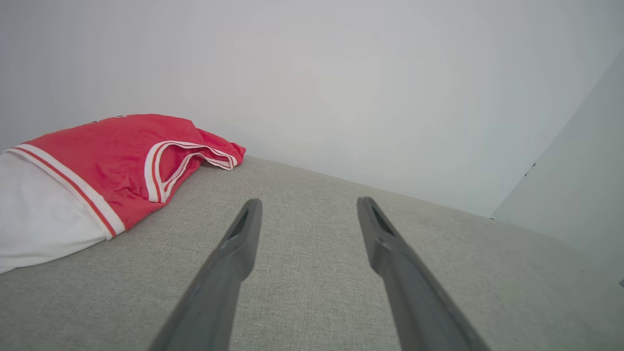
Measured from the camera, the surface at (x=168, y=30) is 19.4 in away.
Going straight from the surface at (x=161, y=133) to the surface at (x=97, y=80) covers 13.8 in.
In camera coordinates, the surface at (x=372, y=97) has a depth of 23.1 in.
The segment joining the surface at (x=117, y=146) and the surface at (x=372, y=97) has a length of 20.1 in.
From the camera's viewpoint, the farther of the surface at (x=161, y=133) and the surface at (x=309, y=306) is the surface at (x=161, y=133).
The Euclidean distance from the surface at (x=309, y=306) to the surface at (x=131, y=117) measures 13.8 in.
